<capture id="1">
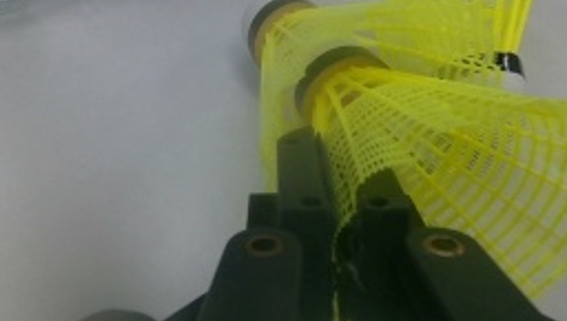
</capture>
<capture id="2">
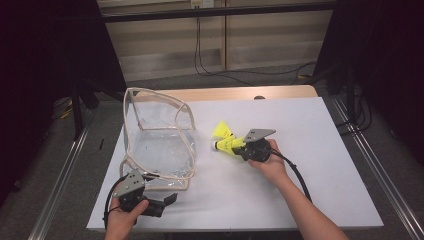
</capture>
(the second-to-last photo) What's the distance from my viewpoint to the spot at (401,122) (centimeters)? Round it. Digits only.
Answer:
9
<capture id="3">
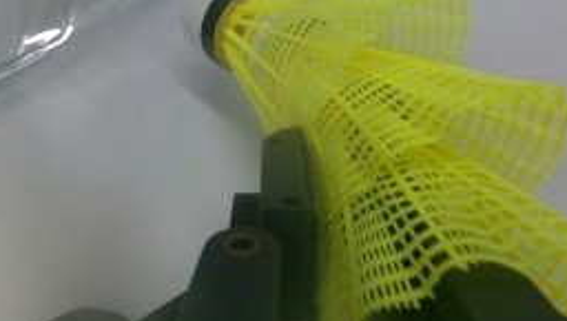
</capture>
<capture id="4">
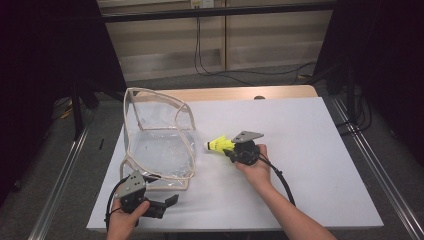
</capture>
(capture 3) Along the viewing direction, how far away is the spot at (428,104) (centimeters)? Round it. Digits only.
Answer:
9
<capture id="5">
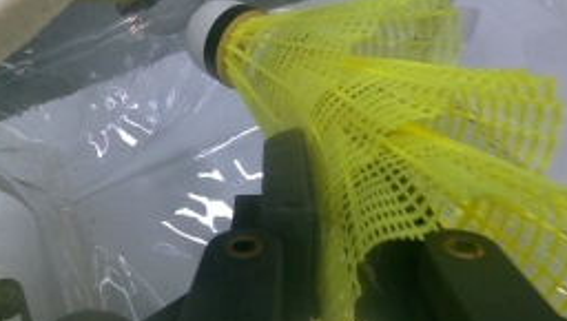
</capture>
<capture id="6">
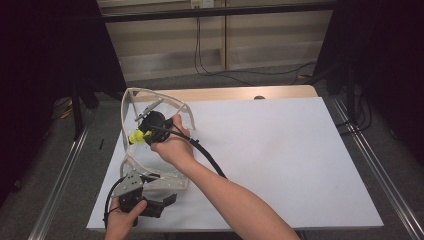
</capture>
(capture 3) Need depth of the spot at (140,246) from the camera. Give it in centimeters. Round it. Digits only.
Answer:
13
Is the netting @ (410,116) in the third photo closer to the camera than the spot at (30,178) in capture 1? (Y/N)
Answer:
Y
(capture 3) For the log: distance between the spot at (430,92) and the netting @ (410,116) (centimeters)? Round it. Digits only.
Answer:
1
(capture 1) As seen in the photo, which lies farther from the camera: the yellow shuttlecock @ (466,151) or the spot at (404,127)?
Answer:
yellow shuttlecock @ (466,151)
